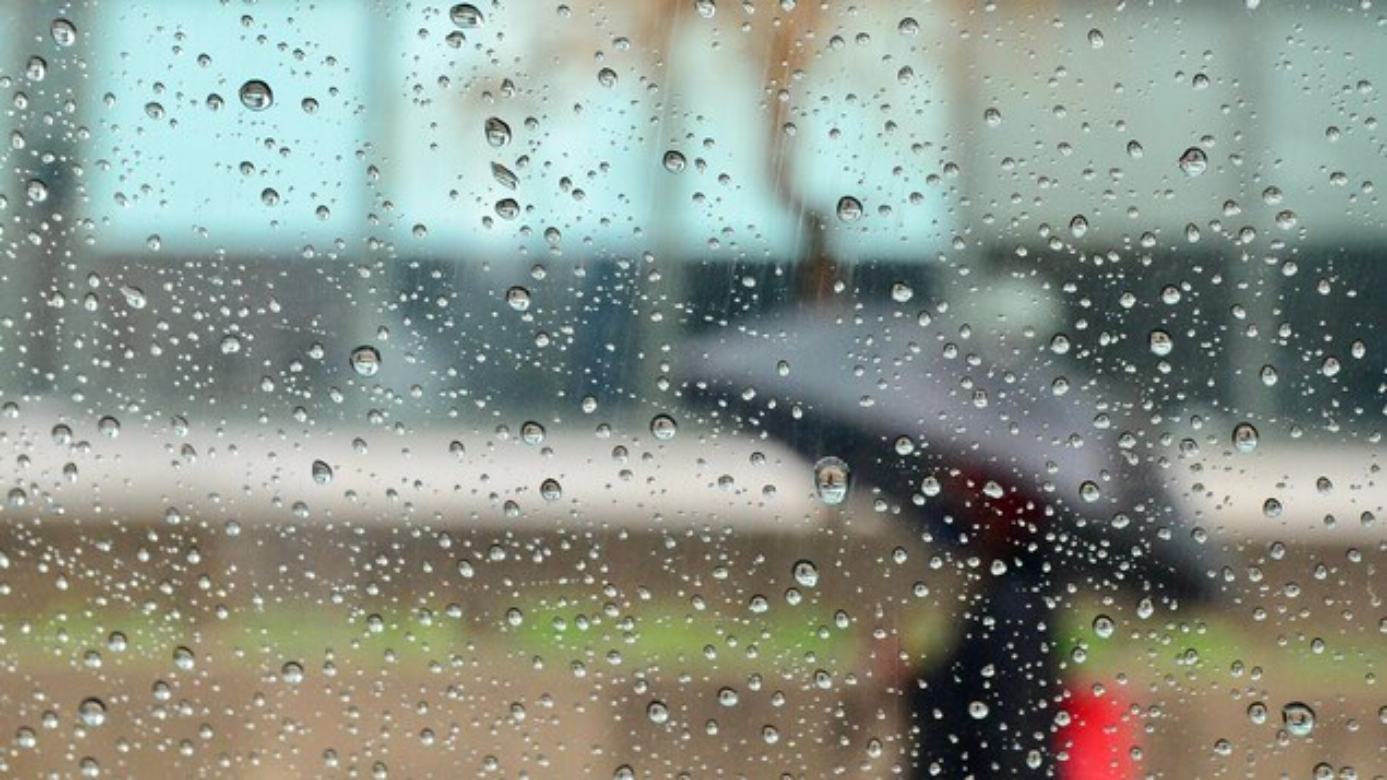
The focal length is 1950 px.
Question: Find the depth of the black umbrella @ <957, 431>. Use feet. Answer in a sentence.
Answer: I'd say 11.3 feet.

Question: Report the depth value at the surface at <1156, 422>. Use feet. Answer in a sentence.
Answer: The depth is 11.3 feet.

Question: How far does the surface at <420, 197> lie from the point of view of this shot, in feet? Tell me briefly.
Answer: Looks like 11.2 feet.

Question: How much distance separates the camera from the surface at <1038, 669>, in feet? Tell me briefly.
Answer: 11.4 feet from the camera.

